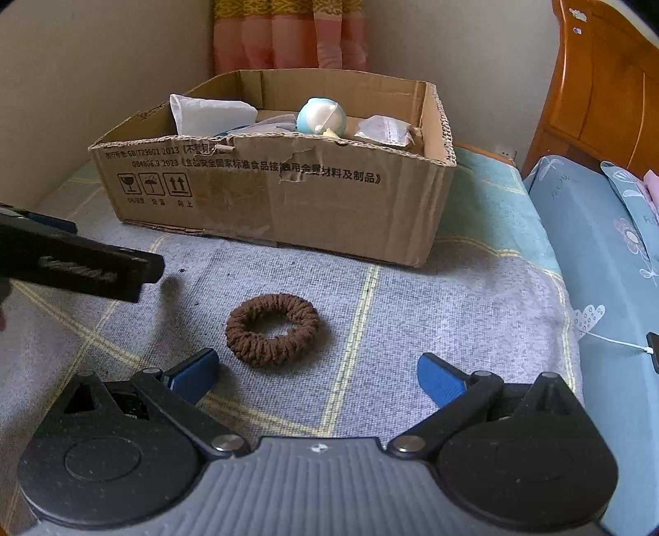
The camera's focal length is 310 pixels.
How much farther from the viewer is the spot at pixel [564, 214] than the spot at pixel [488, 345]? Approximately 41.3 cm.
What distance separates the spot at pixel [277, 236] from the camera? Approximately 19.7 cm.
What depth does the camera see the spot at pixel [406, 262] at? Approximately 18.5 cm.
